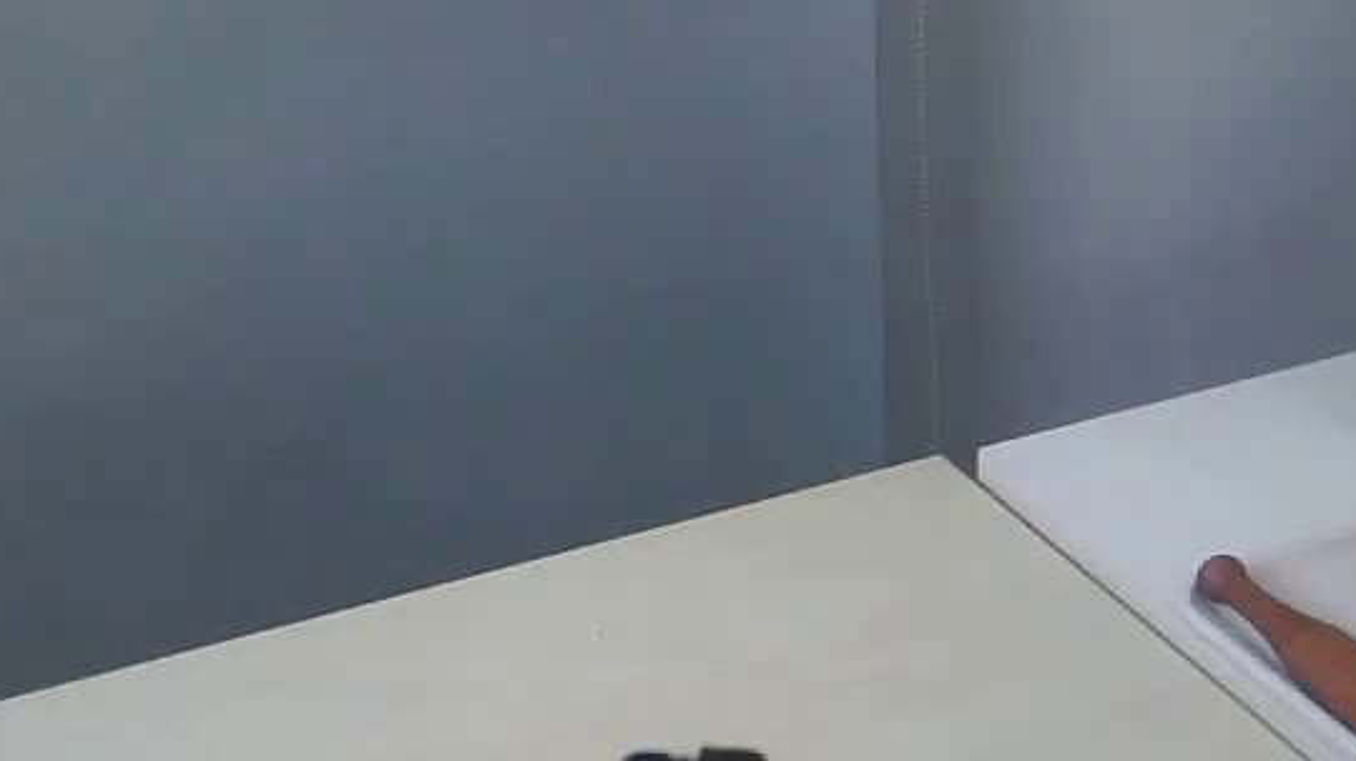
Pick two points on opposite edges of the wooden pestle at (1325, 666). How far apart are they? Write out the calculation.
Actual size ≈ 3.0 cm
Edge pixels: (1306, 692), (1349, 636)
Apparent size = √((1349 − 1306)² + (692 − 636)²) = 71 px
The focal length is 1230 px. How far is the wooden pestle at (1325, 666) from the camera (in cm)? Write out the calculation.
Distance = focal length × actual size / apparent size = 1230 × 3.0 / 71 = 52.0 cm
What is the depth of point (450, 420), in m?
0.96
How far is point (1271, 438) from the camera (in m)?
0.76
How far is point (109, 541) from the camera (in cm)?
91.5
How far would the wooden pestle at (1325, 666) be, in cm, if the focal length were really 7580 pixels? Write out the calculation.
Distance = focal length × actual size / apparent size = 7580 × 3.0 / 71 = 320.3 cm
